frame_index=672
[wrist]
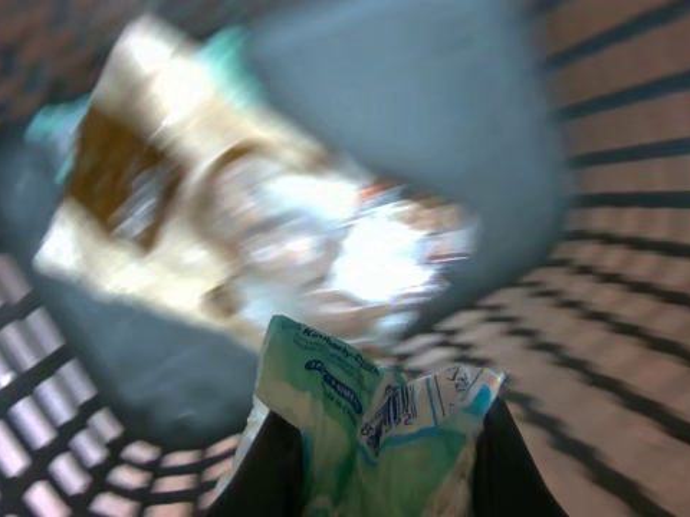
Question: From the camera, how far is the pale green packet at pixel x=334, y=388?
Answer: 8.2 centimetres

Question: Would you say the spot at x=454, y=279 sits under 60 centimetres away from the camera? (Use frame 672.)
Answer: yes

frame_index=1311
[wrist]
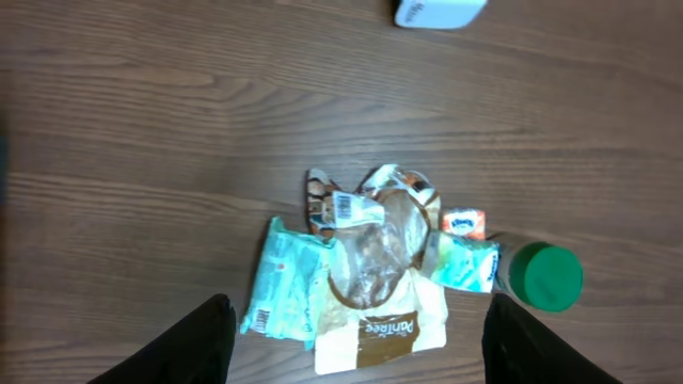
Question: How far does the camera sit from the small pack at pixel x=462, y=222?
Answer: 38.0 centimetres

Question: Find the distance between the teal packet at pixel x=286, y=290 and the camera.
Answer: 35.2 centimetres

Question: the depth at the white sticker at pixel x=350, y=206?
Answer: 34.4 centimetres

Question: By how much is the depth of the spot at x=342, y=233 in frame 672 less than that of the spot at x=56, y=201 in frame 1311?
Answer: 5.5 centimetres

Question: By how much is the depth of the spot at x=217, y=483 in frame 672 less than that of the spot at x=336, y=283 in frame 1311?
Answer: 9.8 centimetres

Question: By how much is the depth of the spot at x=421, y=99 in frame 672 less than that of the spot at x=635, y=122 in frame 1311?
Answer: 12.4 centimetres

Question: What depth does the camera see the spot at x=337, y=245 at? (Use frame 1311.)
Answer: 36.5 centimetres

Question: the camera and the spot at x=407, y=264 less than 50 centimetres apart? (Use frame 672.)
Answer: yes

